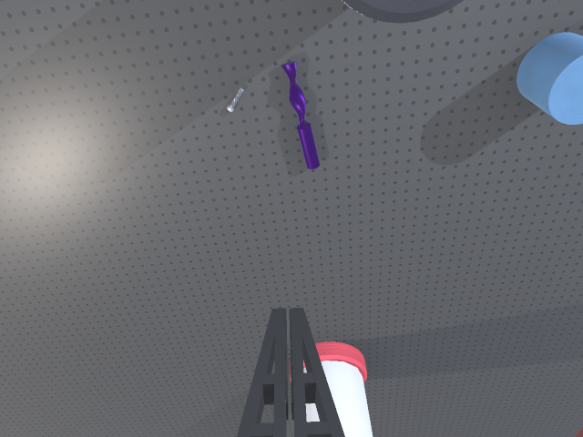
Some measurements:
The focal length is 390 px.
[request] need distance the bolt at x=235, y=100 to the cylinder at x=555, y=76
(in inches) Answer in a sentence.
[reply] Measured in 3D, the distance from the bolt at x=235, y=100 to the cylinder at x=555, y=76 is 7.7 inches.
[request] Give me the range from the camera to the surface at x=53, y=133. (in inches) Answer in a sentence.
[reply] Along the camera's viewing axis, the surface at x=53, y=133 is 11.2 inches out.
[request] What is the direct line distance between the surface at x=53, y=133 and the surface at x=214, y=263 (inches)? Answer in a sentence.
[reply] As the crow flies, the surface at x=53, y=133 to the surface at x=214, y=263 is 6.6 inches.
